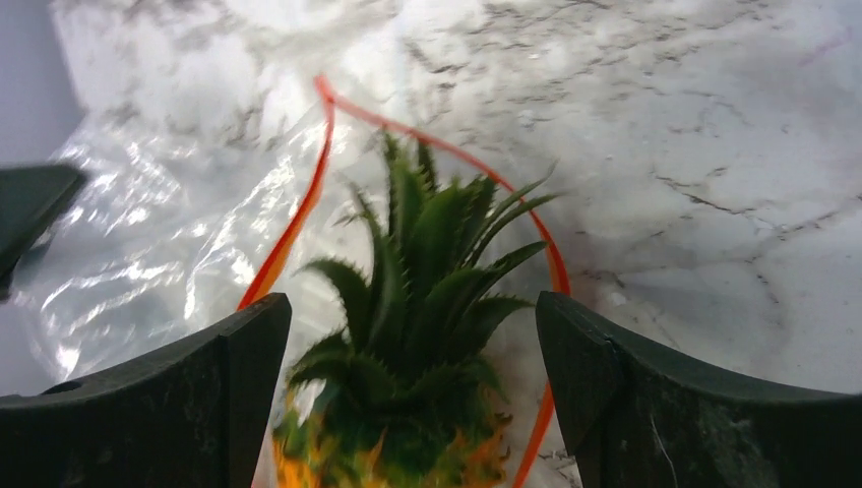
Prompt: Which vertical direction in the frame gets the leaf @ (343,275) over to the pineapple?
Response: down

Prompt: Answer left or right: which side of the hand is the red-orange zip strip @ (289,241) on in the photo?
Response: left

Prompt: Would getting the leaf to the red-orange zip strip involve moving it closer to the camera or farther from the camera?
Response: farther

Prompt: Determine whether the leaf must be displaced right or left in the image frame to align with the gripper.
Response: right

